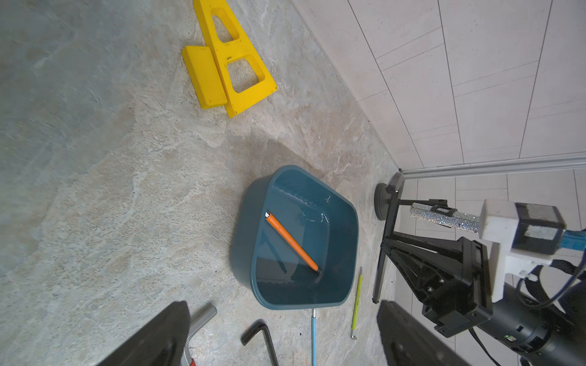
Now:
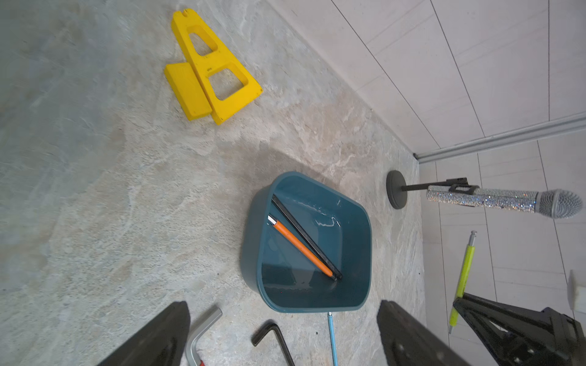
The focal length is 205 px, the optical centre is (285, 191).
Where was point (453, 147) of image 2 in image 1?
[435, 168]
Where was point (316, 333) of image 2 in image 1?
[300, 334]
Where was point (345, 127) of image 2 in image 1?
[346, 135]
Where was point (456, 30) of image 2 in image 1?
[459, 62]
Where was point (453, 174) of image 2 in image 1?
[432, 194]
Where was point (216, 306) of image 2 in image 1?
[211, 304]
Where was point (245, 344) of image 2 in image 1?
[235, 342]
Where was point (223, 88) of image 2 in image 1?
[238, 80]
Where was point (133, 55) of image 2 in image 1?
[151, 28]
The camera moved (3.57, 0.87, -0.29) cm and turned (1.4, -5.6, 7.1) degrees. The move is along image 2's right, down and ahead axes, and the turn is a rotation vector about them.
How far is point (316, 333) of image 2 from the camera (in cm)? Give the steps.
Match in image 1: (300, 334)
Lens distortion: small, but non-square pixels can throw off triangulation
Depth by eye ≈ 34.7 cm
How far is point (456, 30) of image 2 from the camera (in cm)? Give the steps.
Match in image 1: (459, 62)
Lens distortion: small, but non-square pixels can throw off triangulation
Depth by eye ≈ 39.7 cm
